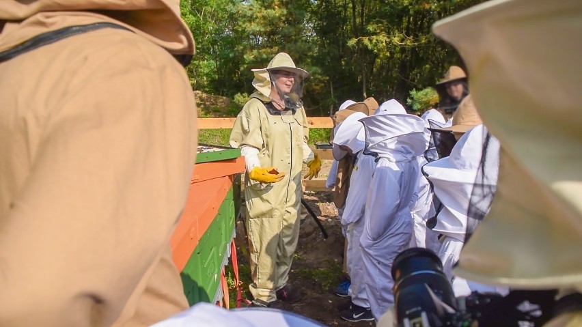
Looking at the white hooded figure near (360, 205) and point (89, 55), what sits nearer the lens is point (89, 55).
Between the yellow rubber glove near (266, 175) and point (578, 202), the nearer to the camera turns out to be point (578, 202).
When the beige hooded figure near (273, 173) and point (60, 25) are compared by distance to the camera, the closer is point (60, 25).
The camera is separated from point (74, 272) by 2.05 m.
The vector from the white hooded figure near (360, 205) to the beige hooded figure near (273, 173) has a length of 0.63 m.
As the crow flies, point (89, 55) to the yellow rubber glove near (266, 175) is 2.61 m.
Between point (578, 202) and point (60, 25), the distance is 1.68 m.
